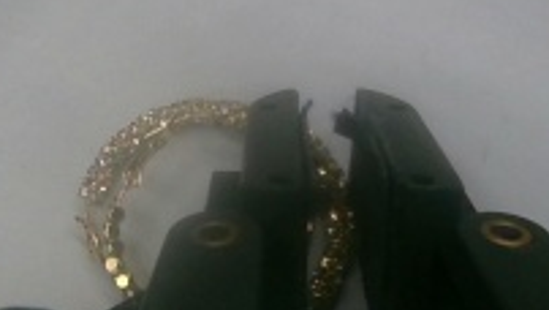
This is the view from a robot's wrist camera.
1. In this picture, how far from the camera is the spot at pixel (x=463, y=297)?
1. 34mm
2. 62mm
2. 62mm
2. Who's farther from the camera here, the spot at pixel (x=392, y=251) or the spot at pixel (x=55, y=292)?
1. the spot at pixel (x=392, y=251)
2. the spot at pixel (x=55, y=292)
2. the spot at pixel (x=55, y=292)
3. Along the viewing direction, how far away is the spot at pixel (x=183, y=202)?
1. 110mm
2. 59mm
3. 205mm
1. 110mm
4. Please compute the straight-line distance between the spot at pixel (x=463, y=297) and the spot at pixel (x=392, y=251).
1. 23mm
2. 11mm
2. 11mm
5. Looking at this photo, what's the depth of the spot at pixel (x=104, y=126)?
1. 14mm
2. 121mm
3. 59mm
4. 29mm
2. 121mm
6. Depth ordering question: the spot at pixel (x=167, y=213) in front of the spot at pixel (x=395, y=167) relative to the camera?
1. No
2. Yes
1. No
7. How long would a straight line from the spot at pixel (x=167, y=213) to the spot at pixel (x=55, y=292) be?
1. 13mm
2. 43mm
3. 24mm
3. 24mm
